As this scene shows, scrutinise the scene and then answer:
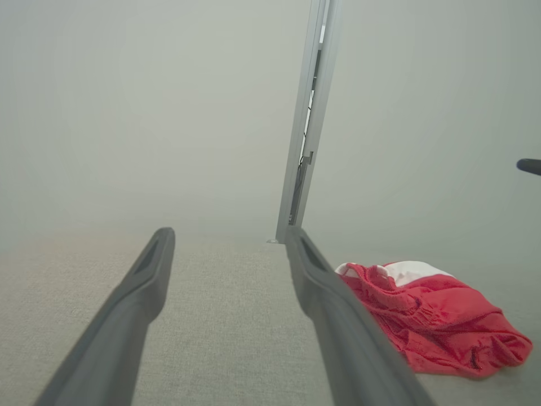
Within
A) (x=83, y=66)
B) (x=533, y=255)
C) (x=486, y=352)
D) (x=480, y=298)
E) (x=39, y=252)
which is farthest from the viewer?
(x=533, y=255)

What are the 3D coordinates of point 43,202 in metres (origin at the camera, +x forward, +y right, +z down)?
(0.722, -0.660, -0.005)

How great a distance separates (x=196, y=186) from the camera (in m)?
0.74

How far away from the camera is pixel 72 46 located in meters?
0.60

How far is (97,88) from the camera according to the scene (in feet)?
2.10

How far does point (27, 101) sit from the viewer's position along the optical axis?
633 mm

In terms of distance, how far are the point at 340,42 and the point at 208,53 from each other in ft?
0.99

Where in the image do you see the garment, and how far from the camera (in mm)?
[431, 321], 275 mm

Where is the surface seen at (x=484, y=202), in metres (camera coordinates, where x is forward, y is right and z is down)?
(0.794, 0.566, -0.001)

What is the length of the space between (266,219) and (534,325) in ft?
1.80

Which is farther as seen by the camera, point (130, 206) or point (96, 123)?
point (130, 206)

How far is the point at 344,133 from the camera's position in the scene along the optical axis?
2.387 feet

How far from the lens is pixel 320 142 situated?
0.73 meters

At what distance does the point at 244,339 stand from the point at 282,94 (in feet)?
1.89

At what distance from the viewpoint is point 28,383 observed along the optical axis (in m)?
0.19

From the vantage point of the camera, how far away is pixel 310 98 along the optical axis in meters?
0.70

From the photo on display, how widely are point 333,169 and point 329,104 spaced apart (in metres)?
0.16

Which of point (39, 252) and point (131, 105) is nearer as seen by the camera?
point (39, 252)
